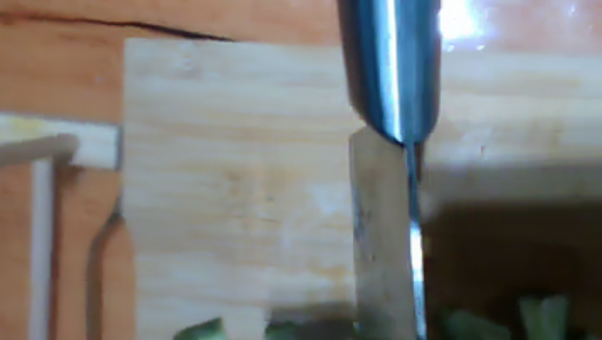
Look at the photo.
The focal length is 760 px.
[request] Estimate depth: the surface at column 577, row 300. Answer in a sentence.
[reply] I'd say 298 millimeters.
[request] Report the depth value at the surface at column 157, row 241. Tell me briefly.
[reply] Roughly 327 millimeters.
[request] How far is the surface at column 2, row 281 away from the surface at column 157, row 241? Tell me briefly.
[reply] 94 millimeters or so.
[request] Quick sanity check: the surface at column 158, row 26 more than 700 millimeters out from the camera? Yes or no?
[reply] No.
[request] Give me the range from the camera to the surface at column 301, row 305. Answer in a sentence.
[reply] That's 318 millimeters.
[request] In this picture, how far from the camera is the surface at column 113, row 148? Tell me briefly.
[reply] Roughly 325 millimeters from the viewpoint.
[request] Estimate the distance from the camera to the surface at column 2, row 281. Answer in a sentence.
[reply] Its depth is about 362 millimeters.
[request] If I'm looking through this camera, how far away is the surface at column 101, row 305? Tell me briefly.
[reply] Roughly 353 millimeters from the viewpoint.
